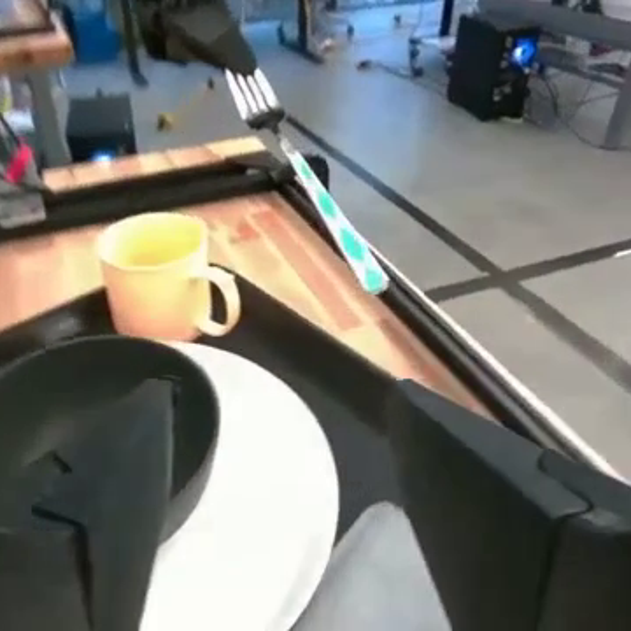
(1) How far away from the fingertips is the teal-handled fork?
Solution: About 352 mm
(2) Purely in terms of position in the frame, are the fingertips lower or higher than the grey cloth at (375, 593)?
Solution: Higher
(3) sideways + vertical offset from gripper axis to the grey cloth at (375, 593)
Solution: 62 mm to the right / 191 mm down
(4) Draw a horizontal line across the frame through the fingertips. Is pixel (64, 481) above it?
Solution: No
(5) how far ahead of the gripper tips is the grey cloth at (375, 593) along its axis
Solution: About 134 mm
